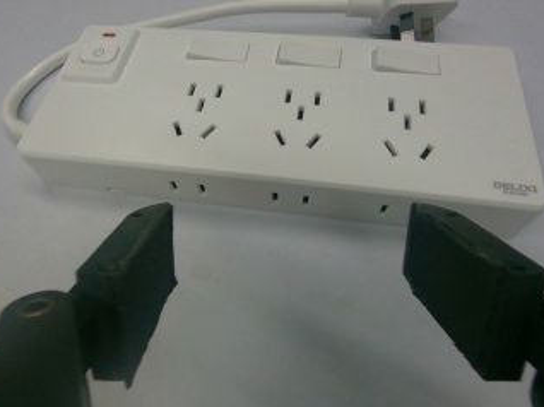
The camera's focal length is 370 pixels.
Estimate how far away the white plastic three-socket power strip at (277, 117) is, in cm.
16.1
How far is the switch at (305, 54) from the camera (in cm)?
17.3
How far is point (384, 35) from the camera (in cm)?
21.4
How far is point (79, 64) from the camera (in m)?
0.182
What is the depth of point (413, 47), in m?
0.174
